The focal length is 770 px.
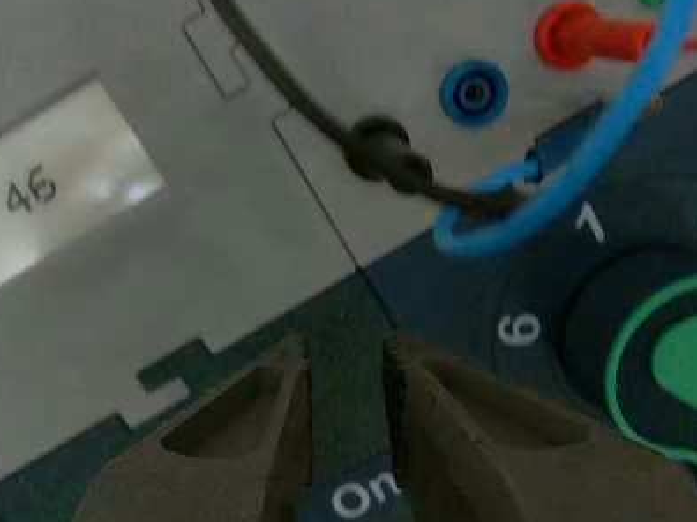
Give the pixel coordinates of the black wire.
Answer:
[256,53]

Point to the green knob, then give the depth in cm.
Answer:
(696, 371), 16.4 cm

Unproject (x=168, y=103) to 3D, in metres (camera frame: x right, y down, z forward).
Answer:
(-0.036, -0.031, 0.148)

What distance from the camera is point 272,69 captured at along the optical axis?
14.9 cm

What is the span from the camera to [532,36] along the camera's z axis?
0.515ft

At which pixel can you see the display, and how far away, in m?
(27, 187), 0.149 m

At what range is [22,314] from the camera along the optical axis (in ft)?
0.51

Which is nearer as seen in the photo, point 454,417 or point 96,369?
point 454,417

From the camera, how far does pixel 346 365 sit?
173 mm

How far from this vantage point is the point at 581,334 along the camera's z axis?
17.0cm

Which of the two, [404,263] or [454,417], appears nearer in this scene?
[454,417]

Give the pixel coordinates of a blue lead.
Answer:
(673, 18)

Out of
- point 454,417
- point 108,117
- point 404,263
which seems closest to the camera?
point 454,417

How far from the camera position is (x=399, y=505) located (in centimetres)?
18.7

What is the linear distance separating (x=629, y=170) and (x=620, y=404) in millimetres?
50

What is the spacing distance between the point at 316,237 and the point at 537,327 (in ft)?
0.18

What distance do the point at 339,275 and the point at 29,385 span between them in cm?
7.1

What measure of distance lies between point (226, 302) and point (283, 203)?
25mm

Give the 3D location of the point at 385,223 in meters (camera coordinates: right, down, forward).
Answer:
(0.008, -0.008, 0.164)

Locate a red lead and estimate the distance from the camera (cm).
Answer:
(593, 34), 14.4 cm

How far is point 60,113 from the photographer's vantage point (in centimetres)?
14.5

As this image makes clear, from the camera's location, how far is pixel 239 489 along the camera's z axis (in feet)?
0.26
